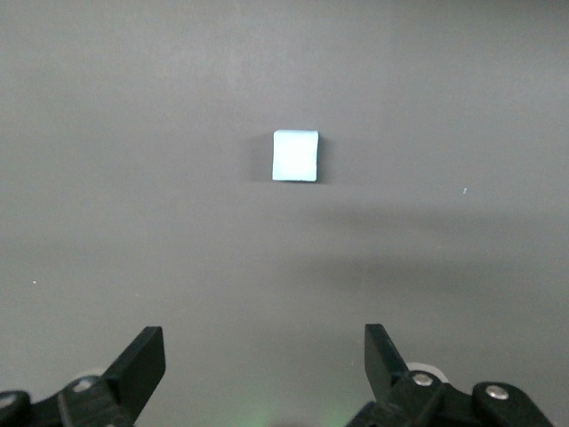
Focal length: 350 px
Need the farther of the point at (389, 371) and the point at (202, 14) from the camera. Answer in a sentence. The point at (202, 14) sits farther back.
What's the camera depth reading for the point at (475, 123) (mm)? No need to be exact. Answer in a sentence. The depth is 476 mm.
how far away is the point at (260, 371) from the camera in this shot
[mm] No need to be exact. Tell me briefly. Roughly 609 mm.
